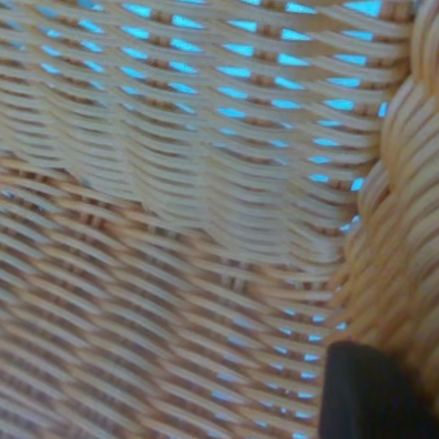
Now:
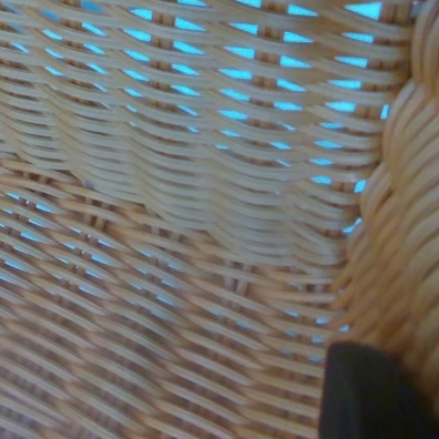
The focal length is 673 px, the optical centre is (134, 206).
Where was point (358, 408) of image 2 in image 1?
on the gripper
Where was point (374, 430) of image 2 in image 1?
on the gripper
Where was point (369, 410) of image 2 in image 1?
on the gripper
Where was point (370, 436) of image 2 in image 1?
on the gripper
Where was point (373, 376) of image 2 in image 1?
on the gripper
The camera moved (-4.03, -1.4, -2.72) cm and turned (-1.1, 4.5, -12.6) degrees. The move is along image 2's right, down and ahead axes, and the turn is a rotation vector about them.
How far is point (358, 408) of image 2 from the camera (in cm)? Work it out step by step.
Same point in image 1: it moves with the camera, so can't triangulate
Depth by eye ≈ 9.8 cm
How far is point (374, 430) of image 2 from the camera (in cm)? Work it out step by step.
Same point in image 1: it moves with the camera, so can't triangulate
Depth by eye ≈ 9.2 cm
